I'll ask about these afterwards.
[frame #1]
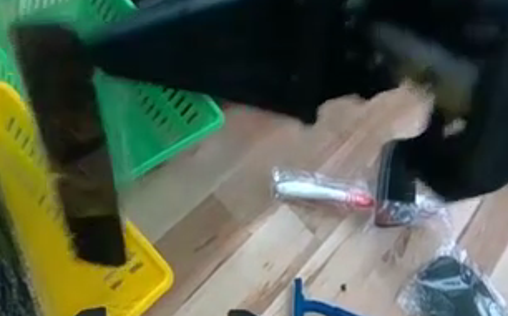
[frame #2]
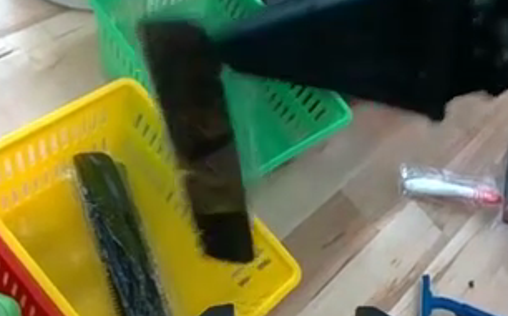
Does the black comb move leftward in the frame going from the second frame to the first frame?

yes

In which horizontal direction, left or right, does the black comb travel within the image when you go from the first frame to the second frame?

right

